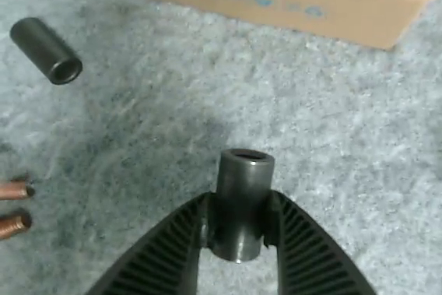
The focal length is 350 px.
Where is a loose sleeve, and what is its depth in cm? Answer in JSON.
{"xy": [47, 51], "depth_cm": 17.5}
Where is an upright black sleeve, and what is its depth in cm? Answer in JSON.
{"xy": [245, 171], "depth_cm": 11.5}
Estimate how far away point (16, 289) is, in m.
0.18
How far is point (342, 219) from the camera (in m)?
0.16
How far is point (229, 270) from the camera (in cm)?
16.4
